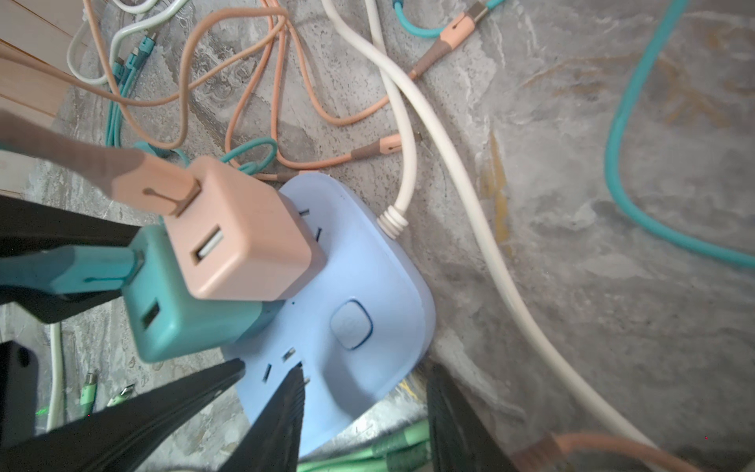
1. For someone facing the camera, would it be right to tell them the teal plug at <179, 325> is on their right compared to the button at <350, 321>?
yes
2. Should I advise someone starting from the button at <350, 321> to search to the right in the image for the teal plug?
no
